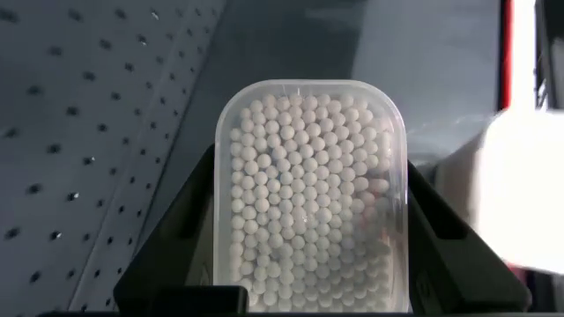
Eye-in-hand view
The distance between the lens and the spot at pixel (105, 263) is 0.214 meters.
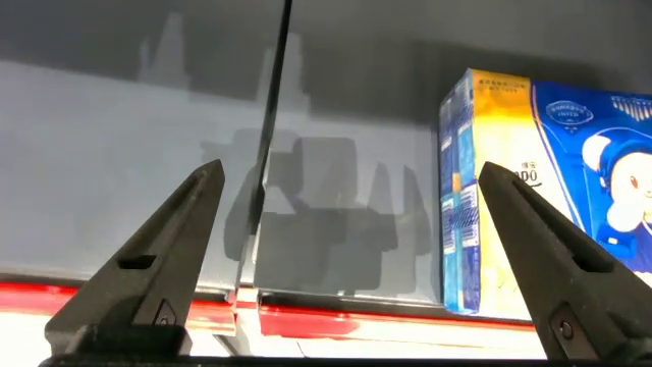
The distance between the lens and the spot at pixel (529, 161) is 0.191 meters.
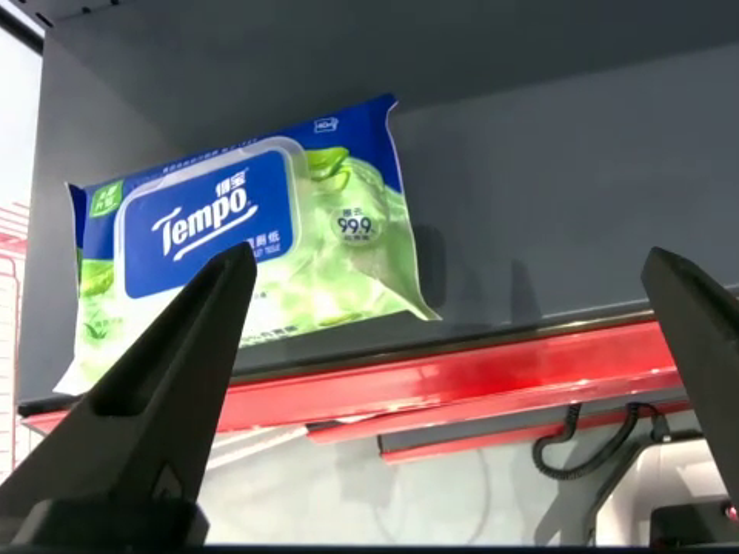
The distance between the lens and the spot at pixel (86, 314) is 0.270 meters.
